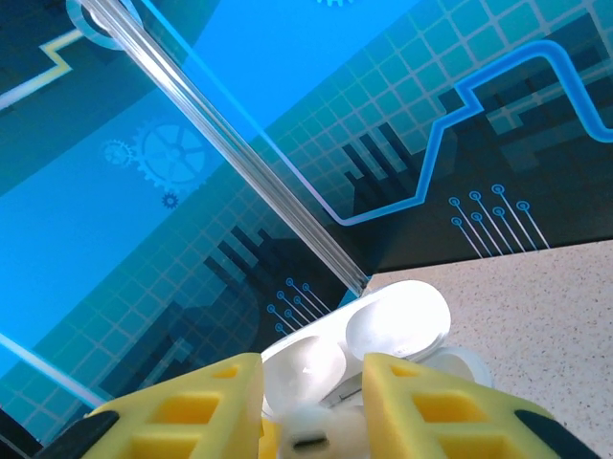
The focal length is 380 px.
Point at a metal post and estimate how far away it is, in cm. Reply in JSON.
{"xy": [124, 29], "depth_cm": 68.2}
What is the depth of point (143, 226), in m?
0.673
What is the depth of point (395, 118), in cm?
56.3
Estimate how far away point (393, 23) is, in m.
0.470
